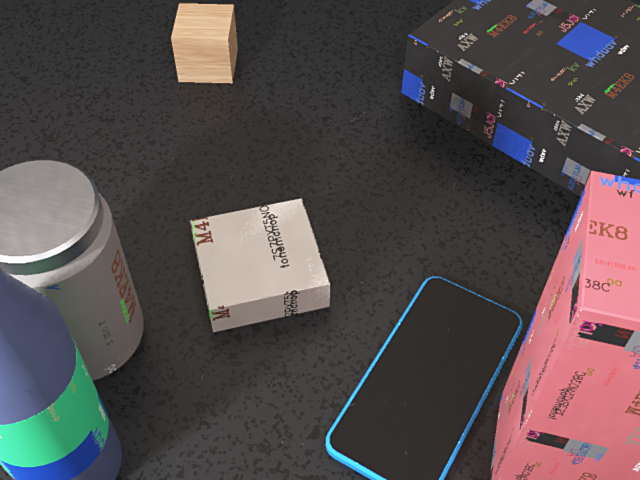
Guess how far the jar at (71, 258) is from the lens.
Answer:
41.8cm
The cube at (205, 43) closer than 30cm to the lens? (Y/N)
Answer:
N
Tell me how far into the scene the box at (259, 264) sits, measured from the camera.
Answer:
53.0cm
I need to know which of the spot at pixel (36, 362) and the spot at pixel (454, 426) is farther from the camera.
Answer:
the spot at pixel (454, 426)
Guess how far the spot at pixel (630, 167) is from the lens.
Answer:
55.4cm
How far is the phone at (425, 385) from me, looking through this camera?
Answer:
49.9cm
